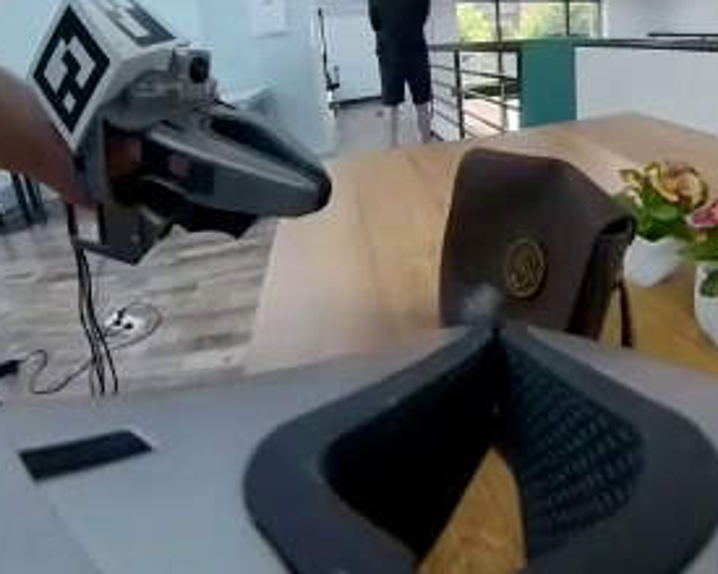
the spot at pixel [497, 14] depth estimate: 431 cm
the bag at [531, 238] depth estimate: 25 cm
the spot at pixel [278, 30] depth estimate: 334 cm
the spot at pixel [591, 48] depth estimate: 104 cm
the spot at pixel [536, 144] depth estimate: 82 cm
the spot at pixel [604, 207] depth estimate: 18 cm
